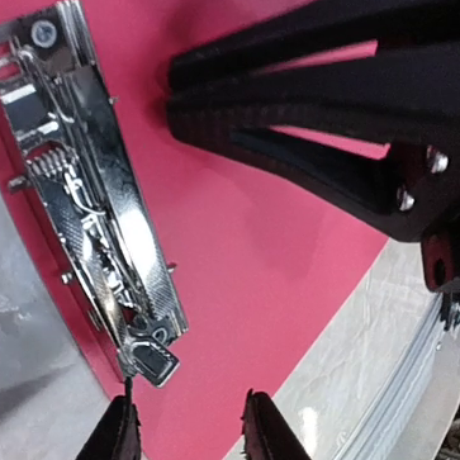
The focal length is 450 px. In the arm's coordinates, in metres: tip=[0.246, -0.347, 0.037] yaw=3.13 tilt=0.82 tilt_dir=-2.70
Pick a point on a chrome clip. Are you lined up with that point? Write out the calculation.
Chrome clip: at (36, 56)
Spot straight below the gripper: (123, 372)
Offset right in the picture ≈ -0.019 m
Offset up in the picture ≈ 0.080 m
Picture right, in the arm's axes = (cos(yaw), sin(yaw)) = (cos(3.13), sin(3.13)) = (-1.000, 0.012)
Picture up, in the arm's axes = (-sin(yaw), cos(yaw)) = (-0.012, -1.000)
Move = offset right × picture right + offset up × picture up = -0.019 × (-1.000, 0.012) + 0.080 × (-0.012, -1.000) = (0.018, -0.080) m
New position = tip + move = (0.246, -0.347) + (0.018, -0.080) = (0.264, -0.427) m
Distance to move = √(0.018² + (-0.080)²) = 0.082 m
Lined up (within 0.02 m)? 0.082 ≥ 0.02, so no
